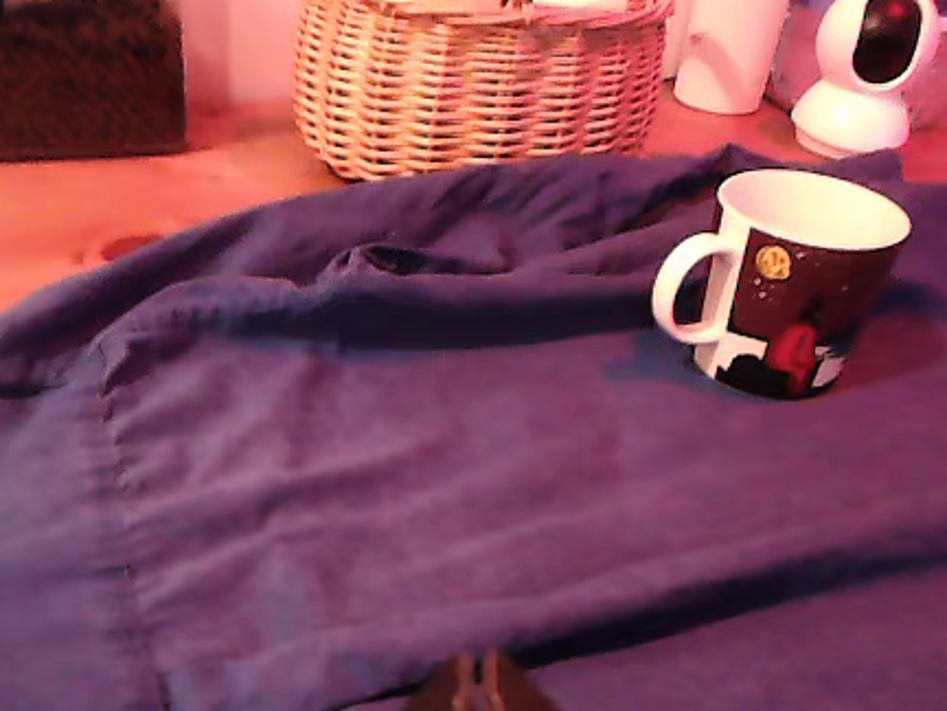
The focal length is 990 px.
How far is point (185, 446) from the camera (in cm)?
37.9
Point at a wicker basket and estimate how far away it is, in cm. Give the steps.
Position in the image: (413, 84)
Edges: (297, 49), (660, 95)
Size in the image = √((660 − 297)² + (95 − 49)²) = 366 px
Physical size ≈ 21.8 cm
Distance from the camera = focal length × physical size / size in the image = 990 × 21.8 / 366 = 59.0 cm
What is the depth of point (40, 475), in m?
0.357
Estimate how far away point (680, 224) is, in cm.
53.6
